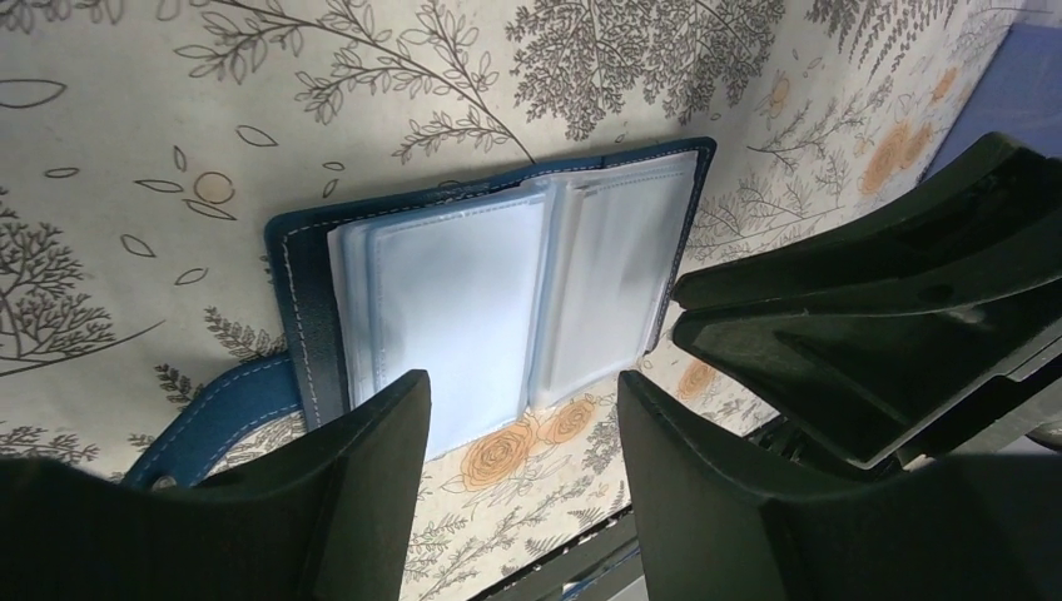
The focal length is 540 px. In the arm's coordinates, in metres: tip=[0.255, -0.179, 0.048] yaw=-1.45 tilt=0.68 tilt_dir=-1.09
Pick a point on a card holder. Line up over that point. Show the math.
Card holder: at (502, 274)
Where the gripper would land: (472, 323)
Offset right in the image ≈ 0.012 m
Offset up in the image ≈ 0.014 m
Image right, in the arm's axes = (cos(yaw), sin(yaw)) = (cos(-1.45), sin(-1.45)) = (0.121, -0.993)
Image up, in the arm's axes = (-sin(yaw), cos(yaw)) = (0.993, 0.121)
Move = offset right × image right + offset up × image up = 0.012 × (0.121, -0.993) + 0.014 × (0.993, 0.121) = (0.015, -0.010) m
New position = tip + move = (0.255, -0.179) + (0.015, -0.010) = (0.270, -0.189) m
Distance to move = √(0.015² + (-0.010)²) = 0.018 m
Lined up before moving (within 0.02 m)? 0.018 < 0.02, so yes
